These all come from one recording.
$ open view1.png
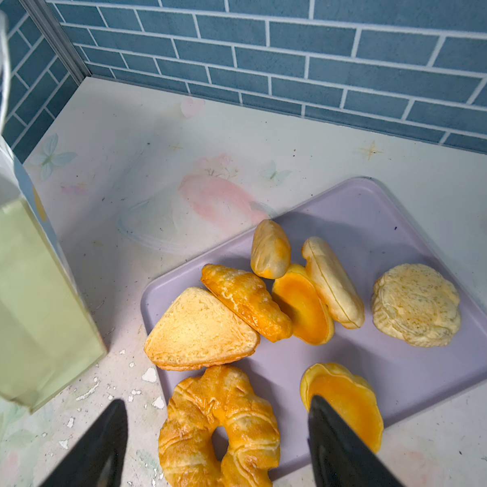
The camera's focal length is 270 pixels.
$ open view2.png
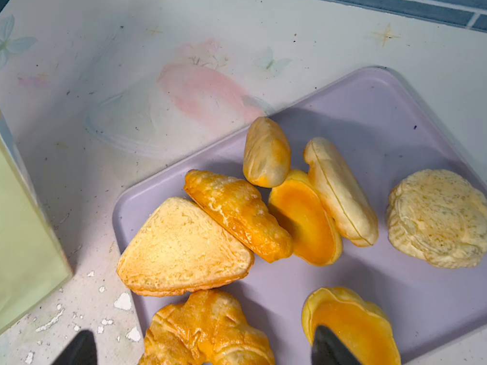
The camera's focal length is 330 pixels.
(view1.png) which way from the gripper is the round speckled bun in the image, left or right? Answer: right
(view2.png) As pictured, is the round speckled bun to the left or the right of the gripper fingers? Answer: right
